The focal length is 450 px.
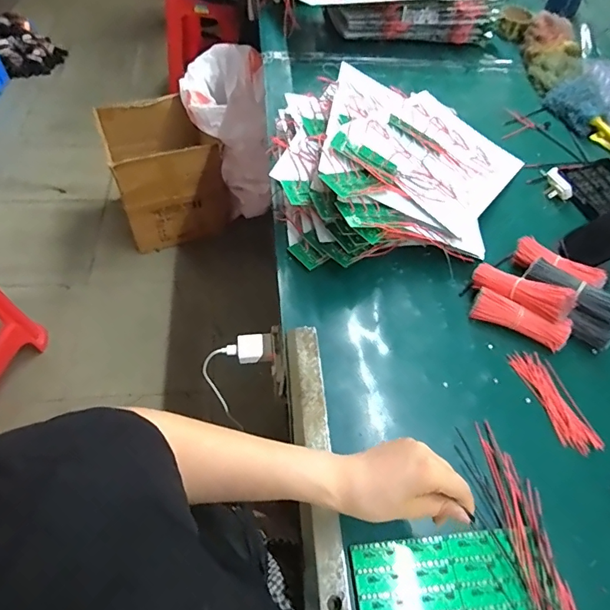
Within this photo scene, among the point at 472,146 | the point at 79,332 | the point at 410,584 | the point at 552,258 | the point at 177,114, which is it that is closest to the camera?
the point at 410,584

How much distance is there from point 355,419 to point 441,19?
0.925 m

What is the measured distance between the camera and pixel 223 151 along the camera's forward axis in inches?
53.20

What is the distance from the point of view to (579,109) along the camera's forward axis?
2.833 ft

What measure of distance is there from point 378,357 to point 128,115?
1.212 metres

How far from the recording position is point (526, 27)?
108.2 cm

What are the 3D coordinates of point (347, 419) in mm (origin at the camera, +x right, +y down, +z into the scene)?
(48, 130, 517)

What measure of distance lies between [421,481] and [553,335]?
1.058 ft

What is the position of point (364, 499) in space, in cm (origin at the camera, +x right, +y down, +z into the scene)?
(4.8, 15.7, 36.7)

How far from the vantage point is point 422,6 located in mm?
963

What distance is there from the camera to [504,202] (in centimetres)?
76.9

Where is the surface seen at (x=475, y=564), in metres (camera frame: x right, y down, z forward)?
(0.163, 0.249, 0.435)

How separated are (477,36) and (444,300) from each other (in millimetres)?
785

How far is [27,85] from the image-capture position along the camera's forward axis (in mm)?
1992

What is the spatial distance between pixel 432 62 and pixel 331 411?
86.2 centimetres

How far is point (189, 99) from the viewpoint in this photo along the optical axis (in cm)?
129.6

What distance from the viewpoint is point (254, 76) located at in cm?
126.7

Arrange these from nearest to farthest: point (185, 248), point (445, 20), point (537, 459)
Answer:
point (537, 459), point (445, 20), point (185, 248)

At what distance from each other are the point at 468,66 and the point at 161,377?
3.635 feet

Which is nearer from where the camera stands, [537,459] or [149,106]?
[537,459]

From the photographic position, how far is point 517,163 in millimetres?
810

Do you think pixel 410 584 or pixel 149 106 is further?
pixel 149 106
